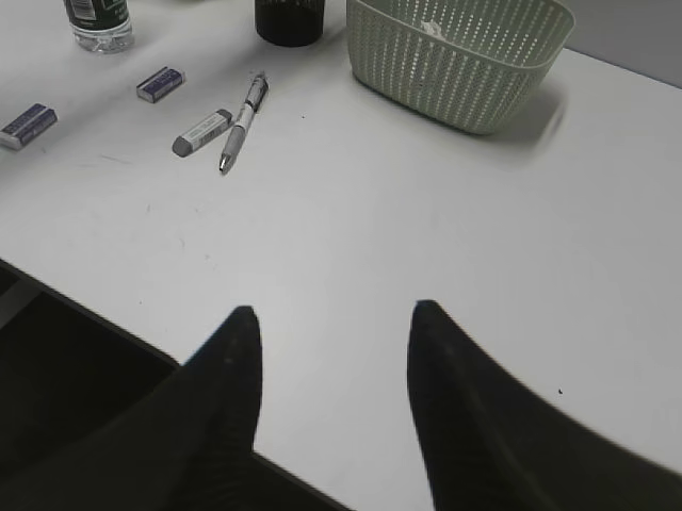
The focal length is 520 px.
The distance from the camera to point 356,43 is 51.5 cm.
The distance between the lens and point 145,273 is 38.4 cm.
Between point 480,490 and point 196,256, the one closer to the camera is point 480,490.
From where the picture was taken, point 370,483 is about 30.9 cm away.
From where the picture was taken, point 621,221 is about 45.9 cm away.
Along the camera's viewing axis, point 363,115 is 52.1 cm out.
